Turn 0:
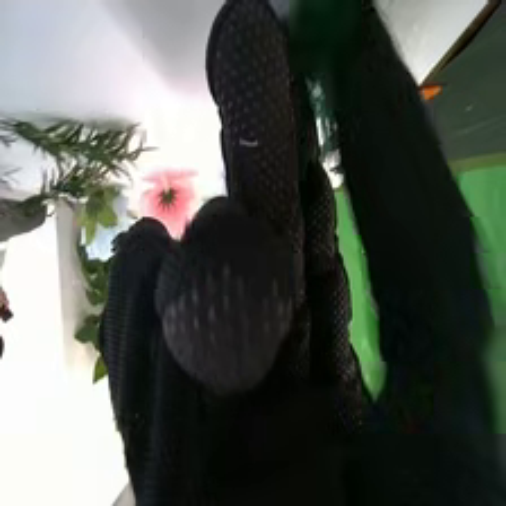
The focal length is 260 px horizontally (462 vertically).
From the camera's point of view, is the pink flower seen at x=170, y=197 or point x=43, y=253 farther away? Point x=43, y=253 is deeper.
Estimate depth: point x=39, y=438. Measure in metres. About 2.52 m from the camera.
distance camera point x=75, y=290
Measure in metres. 2.65 m from the camera.
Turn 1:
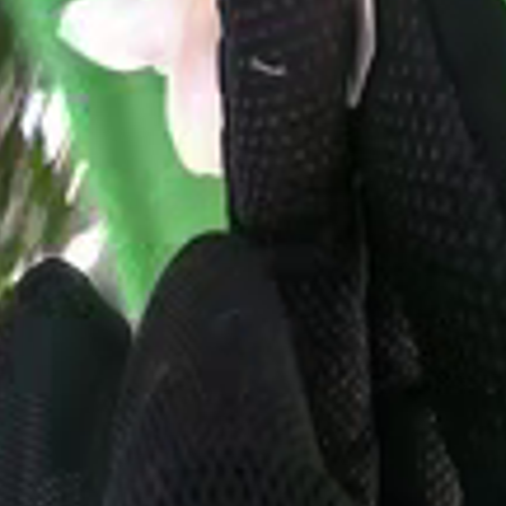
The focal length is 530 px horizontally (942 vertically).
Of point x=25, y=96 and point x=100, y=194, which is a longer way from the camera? Point x=25, y=96, it's more distant.
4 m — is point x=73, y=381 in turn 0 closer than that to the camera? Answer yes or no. Yes.
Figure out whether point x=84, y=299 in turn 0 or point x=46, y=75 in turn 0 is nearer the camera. That's point x=46, y=75 in turn 0.
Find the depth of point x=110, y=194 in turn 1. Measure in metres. It's 1.30 m away.
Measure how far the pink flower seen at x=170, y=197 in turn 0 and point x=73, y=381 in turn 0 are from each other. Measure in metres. Looks like 3.07 m.
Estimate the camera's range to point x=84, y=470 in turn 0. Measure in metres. Maybe 2.69 m.
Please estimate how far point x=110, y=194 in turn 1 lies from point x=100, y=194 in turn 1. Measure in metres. They're about 0.02 m apart.
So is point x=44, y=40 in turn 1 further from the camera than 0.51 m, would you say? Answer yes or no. Yes.
